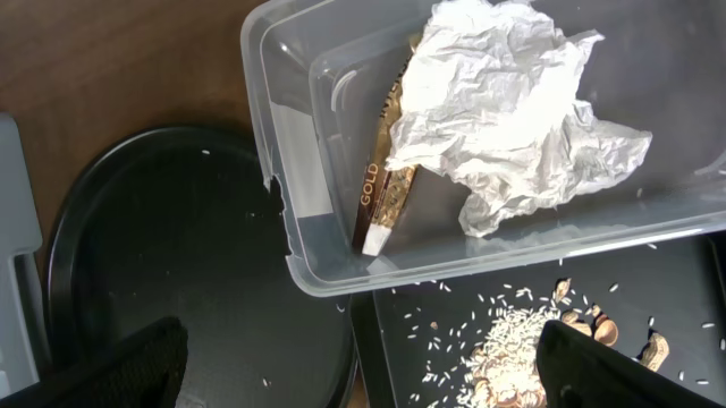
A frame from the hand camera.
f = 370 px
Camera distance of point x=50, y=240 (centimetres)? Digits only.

39.6

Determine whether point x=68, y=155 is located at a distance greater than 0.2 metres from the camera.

Yes

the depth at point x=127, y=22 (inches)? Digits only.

15.4

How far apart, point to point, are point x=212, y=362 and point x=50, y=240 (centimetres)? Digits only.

22.5

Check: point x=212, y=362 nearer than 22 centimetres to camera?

No

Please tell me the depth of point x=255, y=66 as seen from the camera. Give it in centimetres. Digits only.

23.2

